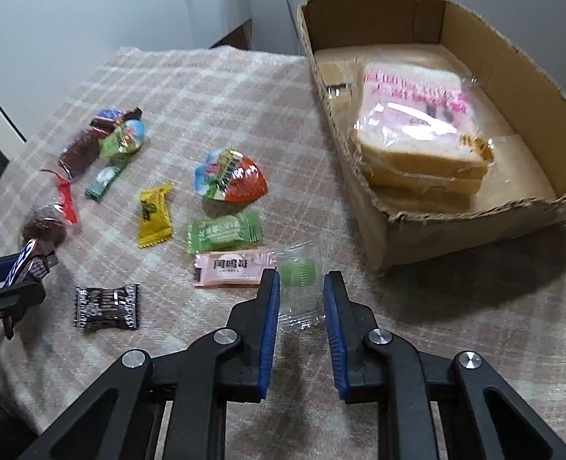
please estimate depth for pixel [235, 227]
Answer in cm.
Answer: 17.6
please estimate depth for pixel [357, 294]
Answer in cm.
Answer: 15.0
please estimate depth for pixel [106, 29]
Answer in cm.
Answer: 34.6
